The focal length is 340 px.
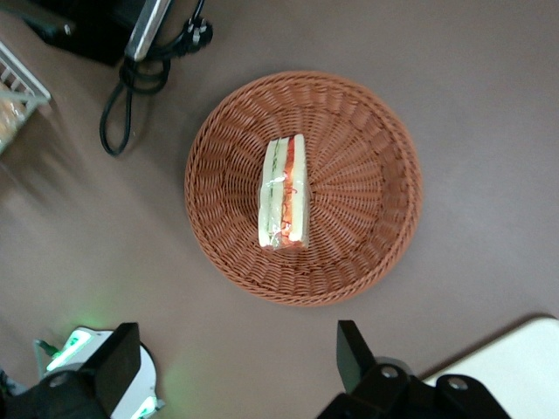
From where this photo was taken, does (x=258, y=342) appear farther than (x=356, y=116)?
Yes

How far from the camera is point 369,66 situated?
0.425 m

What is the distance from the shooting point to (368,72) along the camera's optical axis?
42.7cm

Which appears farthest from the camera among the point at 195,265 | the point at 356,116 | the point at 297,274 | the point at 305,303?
the point at 195,265

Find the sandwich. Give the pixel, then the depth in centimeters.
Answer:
[285, 191], 38.3 centimeters

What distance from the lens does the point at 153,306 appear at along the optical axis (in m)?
0.548

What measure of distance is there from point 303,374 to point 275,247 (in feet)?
0.921

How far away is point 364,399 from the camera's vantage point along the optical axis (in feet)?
0.298

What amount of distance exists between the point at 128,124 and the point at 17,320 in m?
0.420

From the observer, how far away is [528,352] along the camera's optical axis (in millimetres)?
466

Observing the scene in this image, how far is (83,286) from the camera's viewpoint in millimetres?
560

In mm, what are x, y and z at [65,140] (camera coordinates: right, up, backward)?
(-327, 112, -510)

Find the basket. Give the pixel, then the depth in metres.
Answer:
[367,166], 0.436 metres

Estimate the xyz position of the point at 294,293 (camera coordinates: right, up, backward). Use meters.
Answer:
(0.017, -0.106, -0.450)

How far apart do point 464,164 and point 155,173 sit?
42.7cm

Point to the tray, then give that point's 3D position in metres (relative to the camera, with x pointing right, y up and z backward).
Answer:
[514,366], at (0.328, -0.215, -0.474)

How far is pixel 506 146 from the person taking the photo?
0.421 metres

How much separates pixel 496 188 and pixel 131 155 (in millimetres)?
506

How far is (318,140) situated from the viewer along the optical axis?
437 millimetres

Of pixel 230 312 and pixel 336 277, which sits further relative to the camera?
pixel 230 312
